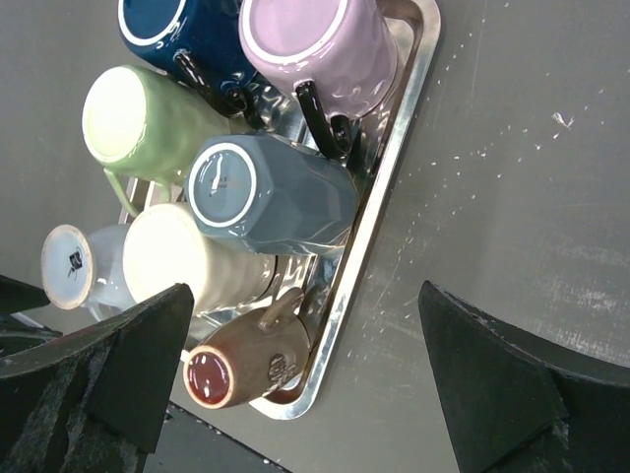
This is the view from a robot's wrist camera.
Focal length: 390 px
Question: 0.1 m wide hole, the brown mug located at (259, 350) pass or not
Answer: yes

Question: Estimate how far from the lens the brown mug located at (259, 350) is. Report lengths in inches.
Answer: 10.5 in

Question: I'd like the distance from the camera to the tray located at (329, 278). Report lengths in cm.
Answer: 30.9 cm

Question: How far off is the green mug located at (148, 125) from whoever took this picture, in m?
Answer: 0.276 m

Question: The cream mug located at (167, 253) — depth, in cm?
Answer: 26.8 cm

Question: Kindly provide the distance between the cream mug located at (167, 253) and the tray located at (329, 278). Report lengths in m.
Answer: 0.123 m

